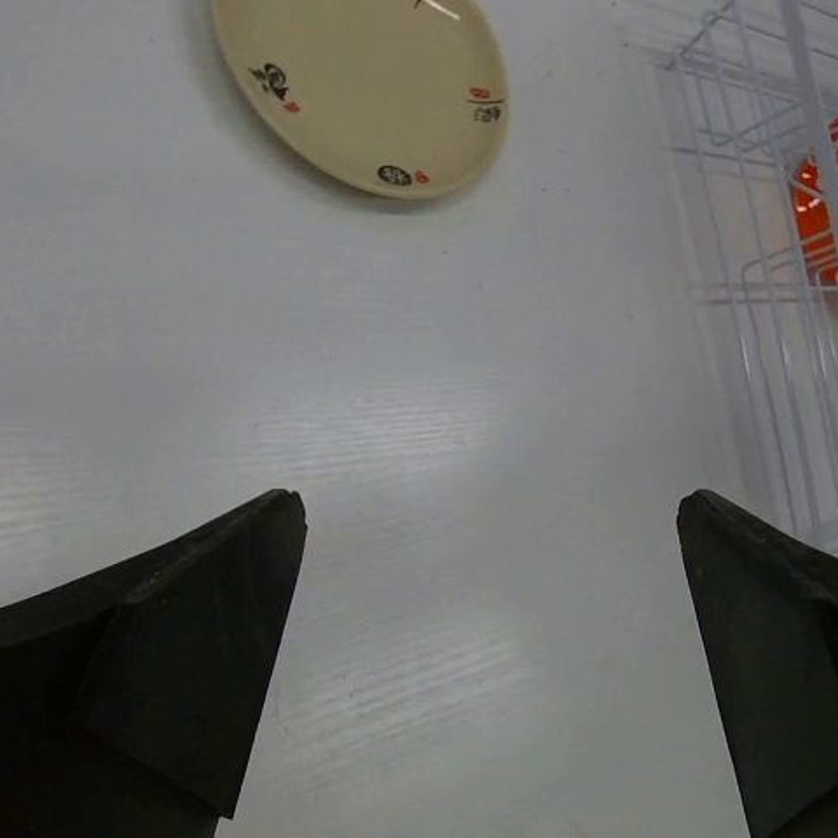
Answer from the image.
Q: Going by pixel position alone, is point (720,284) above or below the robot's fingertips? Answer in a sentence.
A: Point (720,284) appears above the robot's fingertips in the picture.
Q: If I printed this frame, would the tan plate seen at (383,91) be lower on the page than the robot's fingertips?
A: No.
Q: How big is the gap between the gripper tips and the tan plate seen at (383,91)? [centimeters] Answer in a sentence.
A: Distance from the claw tips to the tan plate seen at (383,91) is estimated at 27.2 centimeters.
